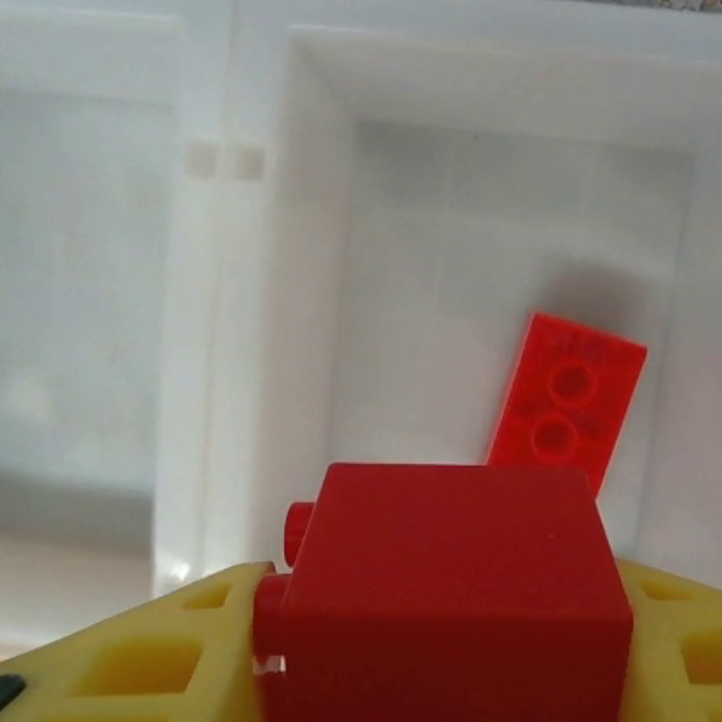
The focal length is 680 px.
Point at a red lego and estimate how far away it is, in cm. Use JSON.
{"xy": [449, 623], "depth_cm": 7.0}
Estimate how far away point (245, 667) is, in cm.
7.3
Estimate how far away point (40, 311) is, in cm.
21.7
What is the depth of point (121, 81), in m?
0.180
